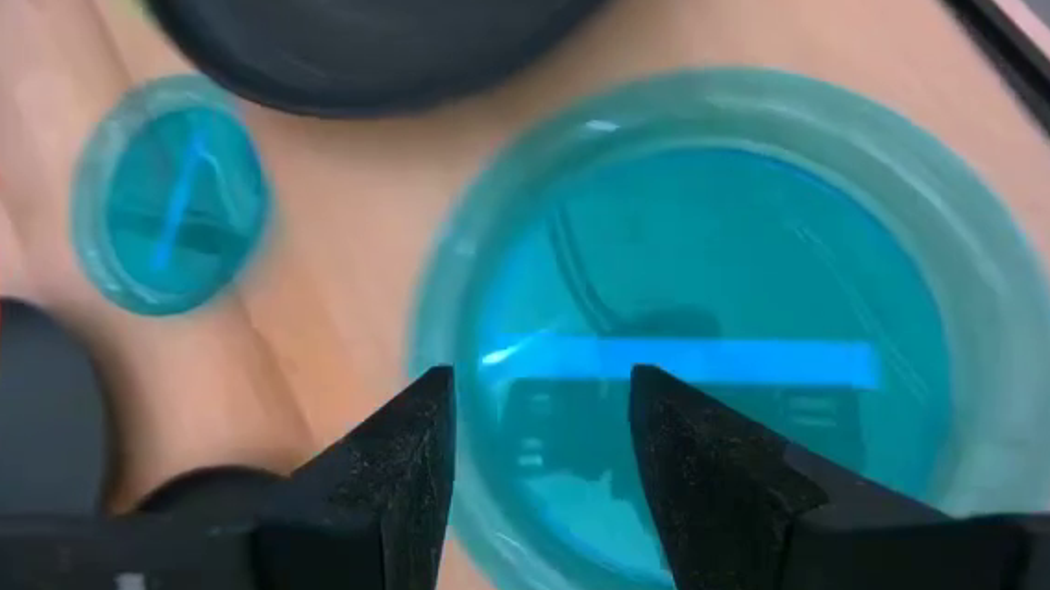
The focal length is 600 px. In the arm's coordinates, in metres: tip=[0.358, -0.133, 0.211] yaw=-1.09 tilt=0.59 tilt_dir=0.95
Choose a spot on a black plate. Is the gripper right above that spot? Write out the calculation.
Black plate: at (339, 32)
Going straight down, the gripper lands at: (595, 388)
Error right in the image ≈ -0.078 m
Error up in the image ≈ 0.113 m
Image right, in the arm's axes = (cos(yaw), sin(yaw)) = (cos(-1.09), sin(-1.09)) = (0.462, -0.887)
Image up, in the arm's axes = (-sin(yaw), cos(yaw)) = (0.887, 0.462)
Move = error right * image right + error up * image up = -0.078 * (0.462, -0.887) + 0.113 * (0.887, 0.462) = (0.064, 0.121) m
Goal = tip + move = (0.358, -0.133) + (0.064, 0.121) = (0.422, -0.012) m
Distance to move = sqrt(0.064^2 + 0.121^2) = 0.137 m
Lined up (within 0.02 m)? 0.137 >= 0.02, so no
